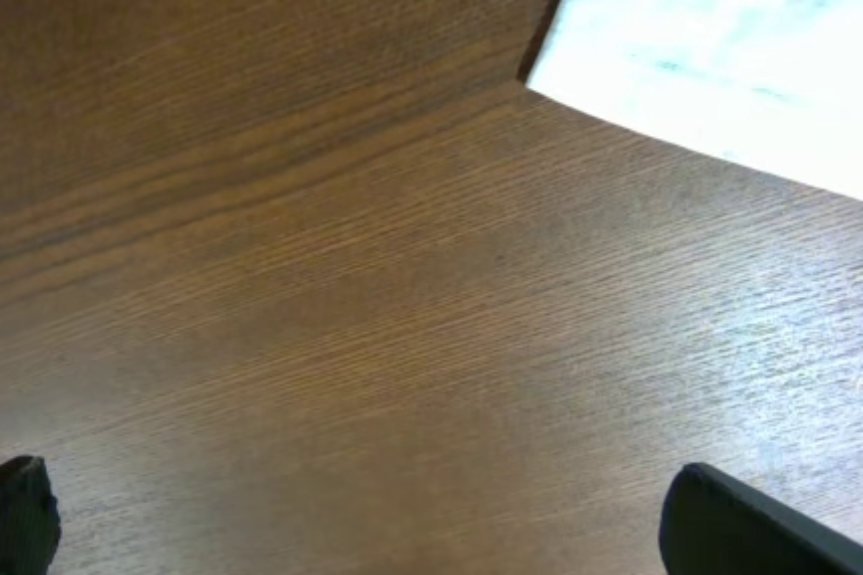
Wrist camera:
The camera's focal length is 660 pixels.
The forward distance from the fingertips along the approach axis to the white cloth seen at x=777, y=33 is 0.171 m.
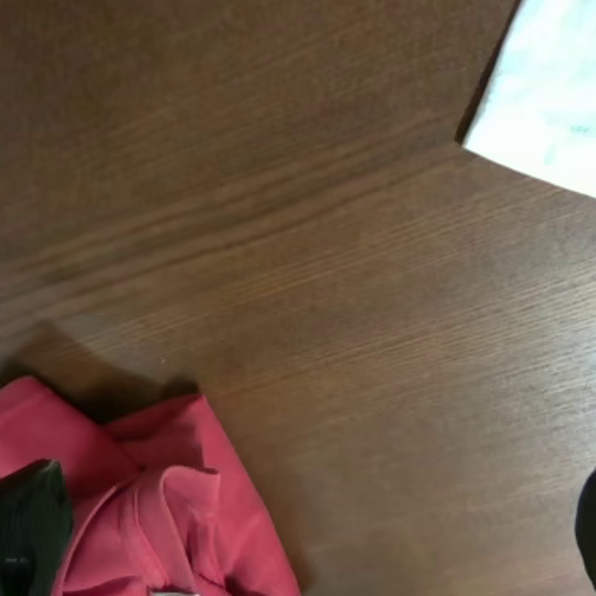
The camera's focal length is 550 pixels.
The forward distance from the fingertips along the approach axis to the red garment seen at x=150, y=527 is 0.106 m.
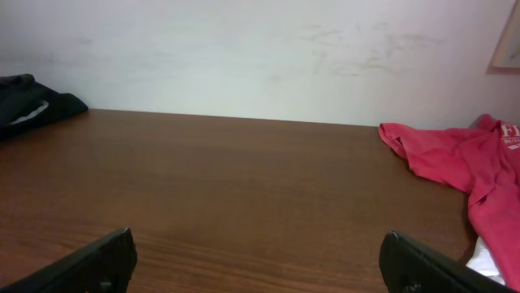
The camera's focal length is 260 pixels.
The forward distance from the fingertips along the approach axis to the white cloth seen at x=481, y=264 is 0.133 m.
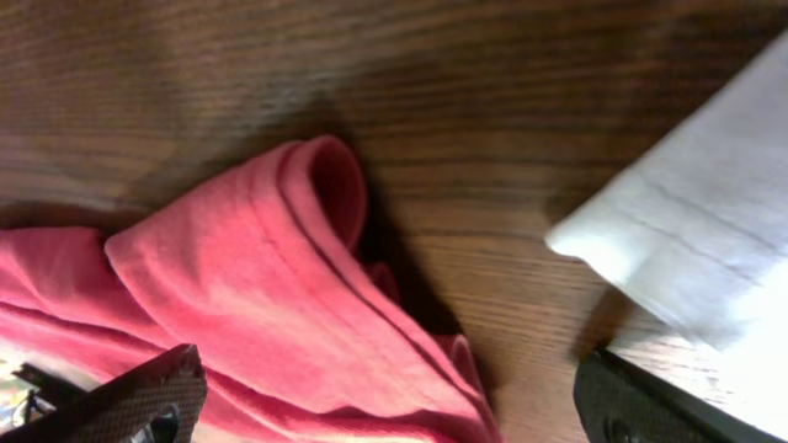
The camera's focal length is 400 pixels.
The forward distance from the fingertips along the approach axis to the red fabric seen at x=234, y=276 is 0.015 m.
